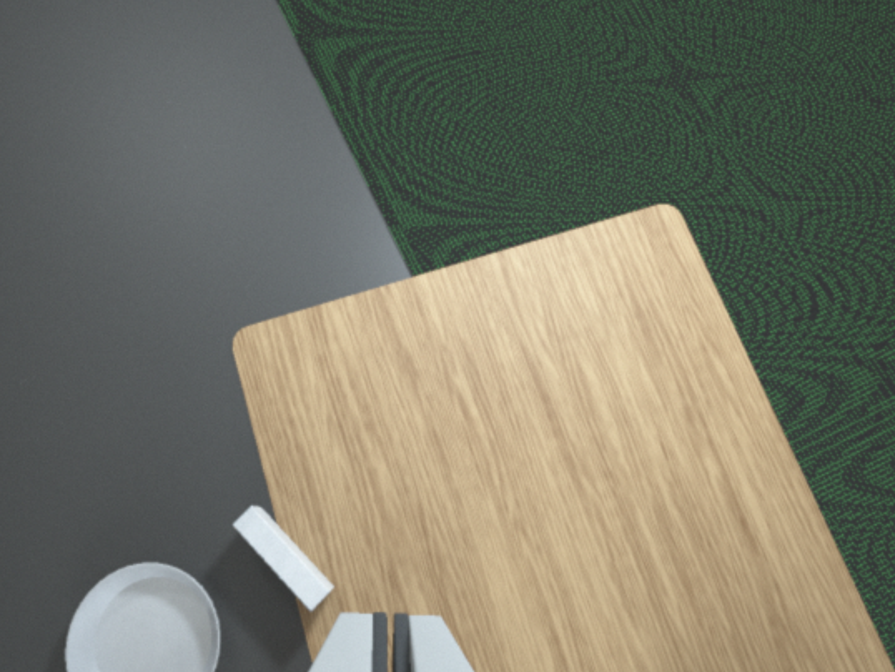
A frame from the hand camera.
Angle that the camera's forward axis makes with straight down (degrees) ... 15
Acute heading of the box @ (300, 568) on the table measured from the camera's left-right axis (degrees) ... 43
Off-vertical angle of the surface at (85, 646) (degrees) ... 29
